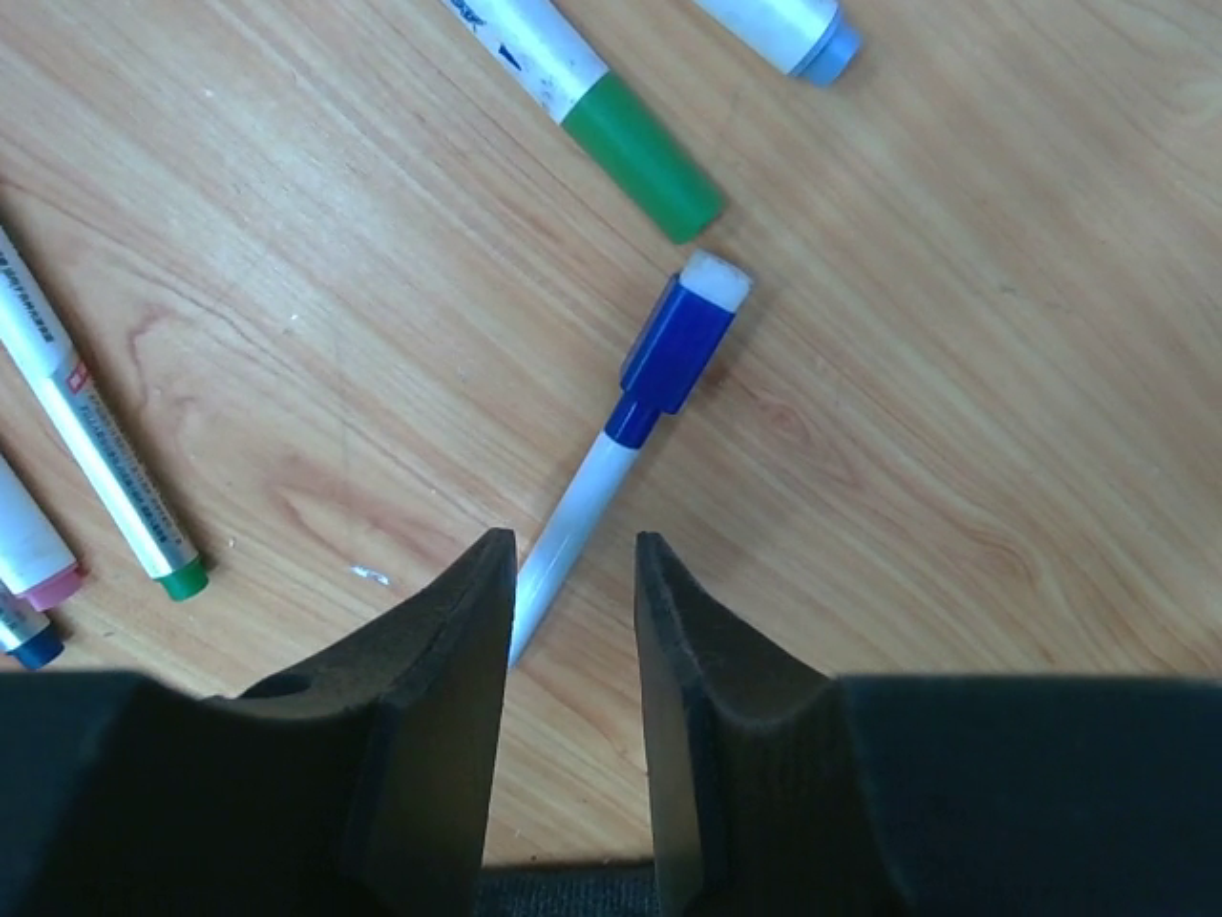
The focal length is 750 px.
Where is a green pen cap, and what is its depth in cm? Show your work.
Position in the image: (613, 125)
Opposite edges: (585, 96), (707, 223)
Apparent size = √((707 − 585)² + (223 − 96)²) = 176 px
True size ≈ 3.0 cm
Distance from the camera = focal length × true size / apparent size = 750 × 3.0 / 176 = 12.8 cm
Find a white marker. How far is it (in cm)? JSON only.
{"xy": [804, 37], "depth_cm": 11.9}
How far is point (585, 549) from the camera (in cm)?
17.0
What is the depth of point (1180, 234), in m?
0.14
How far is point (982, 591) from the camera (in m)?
0.17
